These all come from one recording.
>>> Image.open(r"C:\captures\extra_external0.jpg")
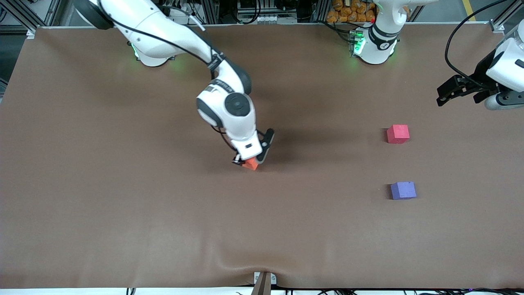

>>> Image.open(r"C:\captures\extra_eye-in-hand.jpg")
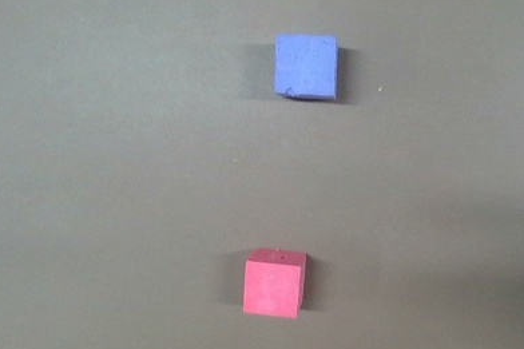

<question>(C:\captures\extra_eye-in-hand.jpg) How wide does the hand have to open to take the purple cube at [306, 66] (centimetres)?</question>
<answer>6.6 centimetres</answer>
